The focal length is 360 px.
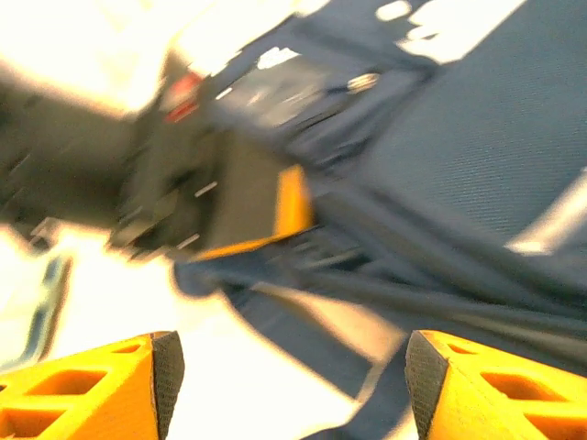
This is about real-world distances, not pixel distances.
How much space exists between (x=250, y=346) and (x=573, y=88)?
0.817ft

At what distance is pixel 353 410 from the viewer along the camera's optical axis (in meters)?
0.203

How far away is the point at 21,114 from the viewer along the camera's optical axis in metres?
0.126

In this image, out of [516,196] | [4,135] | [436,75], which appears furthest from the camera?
[436,75]

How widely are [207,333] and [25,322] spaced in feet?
0.632

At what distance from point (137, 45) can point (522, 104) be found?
56.3cm

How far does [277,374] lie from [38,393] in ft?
0.598

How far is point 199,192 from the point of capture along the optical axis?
153mm

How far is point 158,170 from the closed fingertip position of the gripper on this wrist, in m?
0.089

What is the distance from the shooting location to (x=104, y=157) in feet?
0.449

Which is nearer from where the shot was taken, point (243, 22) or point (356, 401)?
point (356, 401)

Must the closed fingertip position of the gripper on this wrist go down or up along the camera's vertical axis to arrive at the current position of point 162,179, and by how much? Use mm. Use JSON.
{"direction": "up", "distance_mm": 51}

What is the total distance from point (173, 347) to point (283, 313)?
167mm

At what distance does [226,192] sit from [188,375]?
0.510ft

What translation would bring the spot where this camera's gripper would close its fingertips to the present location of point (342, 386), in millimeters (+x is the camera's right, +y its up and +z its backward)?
(27, -64, -119)

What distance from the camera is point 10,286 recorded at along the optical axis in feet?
1.178

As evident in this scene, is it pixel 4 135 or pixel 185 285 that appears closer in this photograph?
pixel 4 135

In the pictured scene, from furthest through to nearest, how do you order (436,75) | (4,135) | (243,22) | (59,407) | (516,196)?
(243,22), (436,75), (516,196), (4,135), (59,407)

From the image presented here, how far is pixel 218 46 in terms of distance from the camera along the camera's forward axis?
0.465 meters

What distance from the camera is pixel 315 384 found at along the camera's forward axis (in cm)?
21.9

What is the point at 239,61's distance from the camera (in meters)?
0.353

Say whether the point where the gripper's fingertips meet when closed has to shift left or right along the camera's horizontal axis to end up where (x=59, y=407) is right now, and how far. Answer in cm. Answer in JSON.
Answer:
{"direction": "left", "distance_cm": 4.0}

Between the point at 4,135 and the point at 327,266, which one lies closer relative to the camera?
the point at 4,135

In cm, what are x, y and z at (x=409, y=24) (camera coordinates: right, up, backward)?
(9.2, 15.7, -28.6)

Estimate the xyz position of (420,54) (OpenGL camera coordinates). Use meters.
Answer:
(0.094, 0.123, -0.266)

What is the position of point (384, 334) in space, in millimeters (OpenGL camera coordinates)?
(55, -71, -220)

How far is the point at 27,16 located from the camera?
50.1cm
